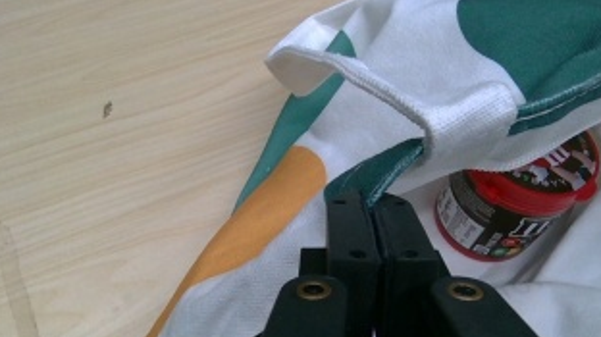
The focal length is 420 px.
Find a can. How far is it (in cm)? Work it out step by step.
Position in the image: (499, 208)
Opposite edges: (440, 228), (595, 180)
Apparent size = √((595 - 440)² + (228 - 180)²) = 162 px
Actual size ≈ 8.7 cm
Distance from the camera = focal length · actual size / apparent size = 420 · 8.7 / 162 = 22.6 cm
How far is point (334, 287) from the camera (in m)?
0.08
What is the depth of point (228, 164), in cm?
28.6
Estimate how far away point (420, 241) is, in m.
0.09
